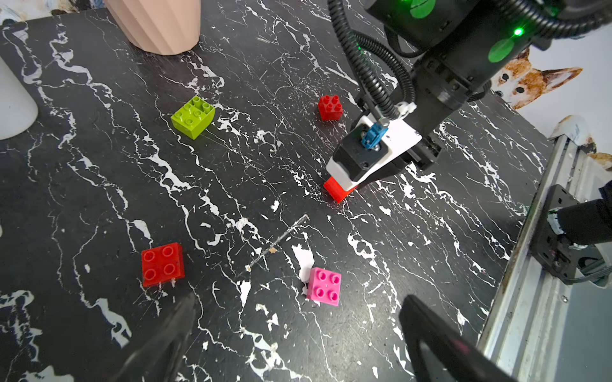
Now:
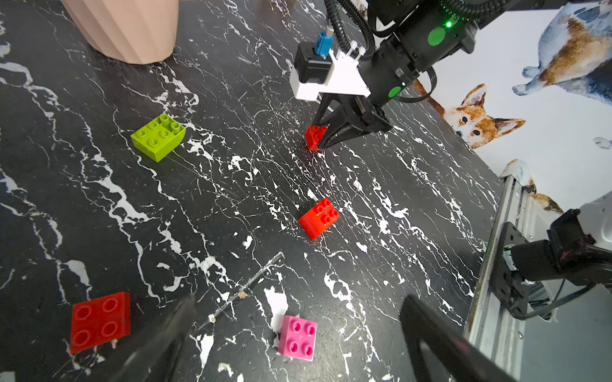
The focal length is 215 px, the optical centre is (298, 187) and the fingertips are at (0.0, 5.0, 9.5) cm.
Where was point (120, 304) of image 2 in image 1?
[175, 251]
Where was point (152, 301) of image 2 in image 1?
[199, 252]
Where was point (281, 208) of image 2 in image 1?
[305, 176]
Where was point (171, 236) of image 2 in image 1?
[210, 200]
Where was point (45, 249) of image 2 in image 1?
[117, 211]
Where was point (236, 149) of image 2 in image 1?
[261, 124]
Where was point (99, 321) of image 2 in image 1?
[161, 263]
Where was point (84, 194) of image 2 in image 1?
[140, 168]
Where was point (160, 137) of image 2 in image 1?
[194, 117]
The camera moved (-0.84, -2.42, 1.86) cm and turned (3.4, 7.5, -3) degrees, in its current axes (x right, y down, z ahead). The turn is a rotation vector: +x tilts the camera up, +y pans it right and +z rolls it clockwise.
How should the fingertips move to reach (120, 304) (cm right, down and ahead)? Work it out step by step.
Match in image 1: (175, 251)
Lens distortion: small
Corrected for the turn = (175, 251) rotated by (-3.4, -7.5, 3) degrees = (127, 264)
Parallax in y = 264 − 304 = -40 px
Pixels from centre = 264 − 187 = 77 px
Depth = (focal length × move down − pixels from centre × move ahead) / parallax = (215 × (-2.42) − 77 × 1.86) / (-40) = (-520.3 − 143.22) / (-40) = -663.52 / (-40) = 16.6 cm
Right of the camera ≈ -13.8 cm
Down from the camera ≈ 8.6 cm
Offset = (right, down, depth) − fingertips = (-13.8, 8.6, 16.6) − (0.0, 5.0, 9.5) = (-13.8, 3.6, 7.1) cm
Would the fingertips close on that exact spot? no
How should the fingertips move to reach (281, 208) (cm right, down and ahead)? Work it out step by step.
Match in image 1: (305, 176)
Lens distortion: small, but non-square pixels can throw off triangulation
Depth by eye ≈ 28.8 cm
Right of the camera = (x − centre x) × depth / focal length = (281 − 298) × 28.8 / 215 = -2.3 cm
Down from the camera = (y − centre y) × depth / focal length = (208 − 187) × 28.8 / 215 = 2.8 cm
Offset = (right, down, depth) − fingertips = (-2.3, 2.8, 28.8) − (0.0, 5.0, 9.5) = (-2.3, -2.2, 19.3) cm
Would the fingertips close on that exact spot? no
